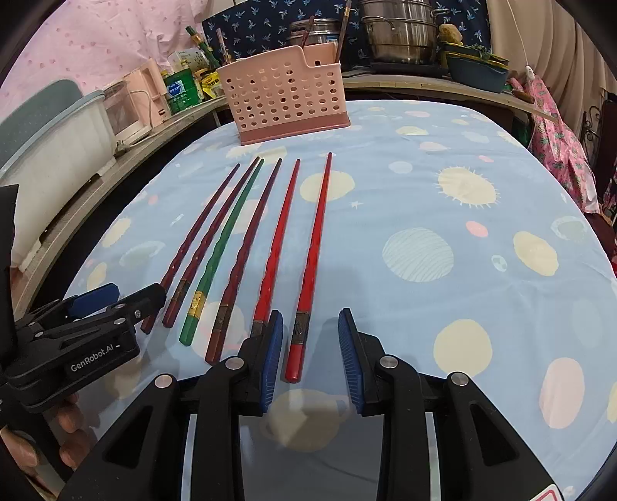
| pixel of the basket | (285, 103) |
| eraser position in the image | can't see any eraser |
